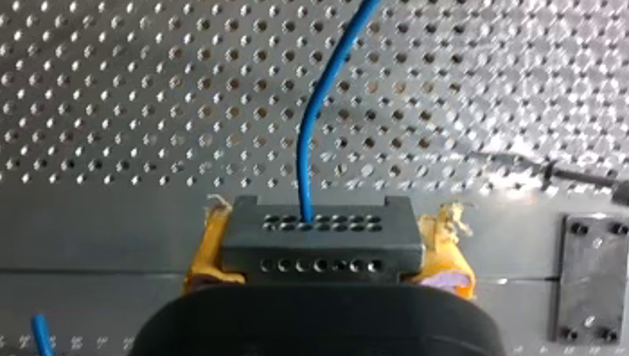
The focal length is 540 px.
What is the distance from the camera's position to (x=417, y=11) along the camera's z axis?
387mm

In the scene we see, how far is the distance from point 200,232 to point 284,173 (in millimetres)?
78

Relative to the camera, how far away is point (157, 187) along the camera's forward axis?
0.40m

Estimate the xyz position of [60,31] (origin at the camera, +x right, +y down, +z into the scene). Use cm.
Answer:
(-18.0, -10.3, 38.8)

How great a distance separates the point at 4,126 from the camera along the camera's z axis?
1.296 ft

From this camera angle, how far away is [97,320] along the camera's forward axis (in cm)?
41.0

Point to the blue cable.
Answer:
(306, 126)

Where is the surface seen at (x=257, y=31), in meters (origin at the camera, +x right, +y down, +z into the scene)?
(-0.040, -0.104, 0.389)

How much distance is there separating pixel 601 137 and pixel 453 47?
0.419 feet

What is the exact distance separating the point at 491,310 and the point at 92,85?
340 mm

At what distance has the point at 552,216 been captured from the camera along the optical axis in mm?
403

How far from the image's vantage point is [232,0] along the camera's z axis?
38.6 cm

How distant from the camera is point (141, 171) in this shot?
1.308ft

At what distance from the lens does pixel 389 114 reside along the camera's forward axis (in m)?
0.39

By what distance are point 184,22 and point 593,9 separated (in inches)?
11.46

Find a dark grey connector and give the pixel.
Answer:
[318,249]
